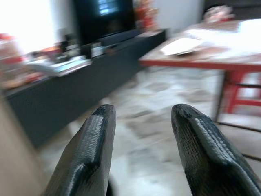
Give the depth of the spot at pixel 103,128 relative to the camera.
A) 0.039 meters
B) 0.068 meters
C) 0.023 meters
B

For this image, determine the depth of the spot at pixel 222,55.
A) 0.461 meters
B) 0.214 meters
A

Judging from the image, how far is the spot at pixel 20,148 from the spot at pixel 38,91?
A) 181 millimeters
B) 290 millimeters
B

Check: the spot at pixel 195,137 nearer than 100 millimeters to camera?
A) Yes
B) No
A

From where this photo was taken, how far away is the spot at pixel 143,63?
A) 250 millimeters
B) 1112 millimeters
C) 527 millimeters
C

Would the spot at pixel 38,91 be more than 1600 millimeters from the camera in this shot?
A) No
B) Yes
A

